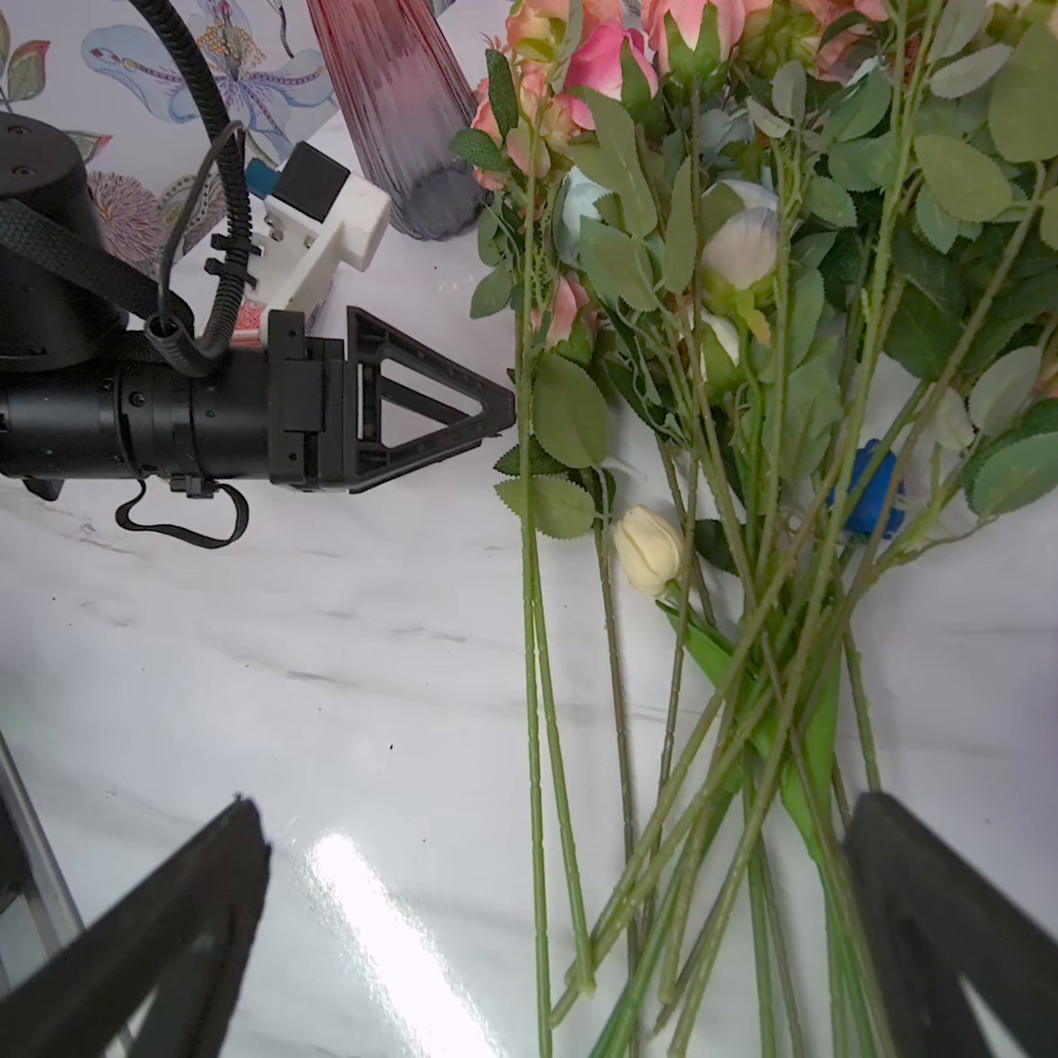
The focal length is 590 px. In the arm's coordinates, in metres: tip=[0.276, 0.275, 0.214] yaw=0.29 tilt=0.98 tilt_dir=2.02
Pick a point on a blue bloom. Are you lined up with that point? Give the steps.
Blue bloom: pixel (868, 504)
Where the gripper would land if lowered vertically: (651, 853)
Gap right in the image ~ 0.112 m
Gap up in the image ~ 0.136 m
Image right, in the arm's axes = (cos(yaw), sin(yaw)) = (cos(0.29), sin(0.29)) = (0.958, 0.286)
Image up, in the arm's axes = (-sin(yaw), cos(yaw)) = (-0.286, 0.958)
Move = gap right * image right + gap up * image up = 0.112 * (0.958, 0.286) + 0.136 * (-0.286, 0.958) = (0.068, 0.162) m
Goal = tip + move = (0.276, 0.275) + (0.068, 0.162) = (0.344, 0.437) m
Length of the move = sqrt(0.068**2 + 0.162**2) = 0.176 m
Lined up (within 0.02 m)? 0.176 >= 0.02, so no
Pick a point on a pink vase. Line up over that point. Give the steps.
Pink vase: pixel (405, 97)
Where the gripper would land if lowered vertically: (651, 853)
Gap right in the image ~ -0.128 m
Gap up in the image ~ 0.412 m
Image right, in the arm's axes = (cos(yaw), sin(yaw)) = (cos(0.29), sin(0.29)) = (0.958, 0.286)
Image up, in the arm's axes = (-sin(yaw), cos(yaw)) = (-0.286, 0.958)
Move = gap right * image right + gap up * image up = -0.128 * (0.958, 0.286) + 0.412 * (-0.286, 0.958) = (-0.240, 0.358) m
Goal = tip + move = (0.276, 0.275) + (-0.240, 0.358) = (0.036, 0.633) m
Length of the move = sqrt((-0.240)**2 + 0.358**2) = 0.431 m
Lined up already (within 0.02 m)? 0.431 >= 0.02, so no
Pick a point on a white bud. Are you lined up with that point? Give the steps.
White bud: pixel (645, 538)
Where the gripper would land if lowered vertically: (651, 853)
Gap right in the image ~ 0.008 m
Gap up in the image ~ 0.128 m
Image right, in the arm's axes = (cos(yaw), sin(yaw)) = (cos(0.29), sin(0.29)) = (0.958, 0.286)
Image up, in the arm's axes = (-sin(yaw), cos(yaw)) = (-0.286, 0.958)
Move = gap right * image right + gap up * image up = 0.008 * (0.958, 0.286) + 0.128 * (-0.286, 0.958) = (-0.029, 0.125) m
Goal = tip + move = (0.276, 0.275) + (-0.029, 0.125) = (0.247, 0.400) m
Length of the move = sqrt((-0.029)**2 + 0.125**2) = 0.128 m
Lined up (within 0.02 m)? 0.128 >= 0.02, so no
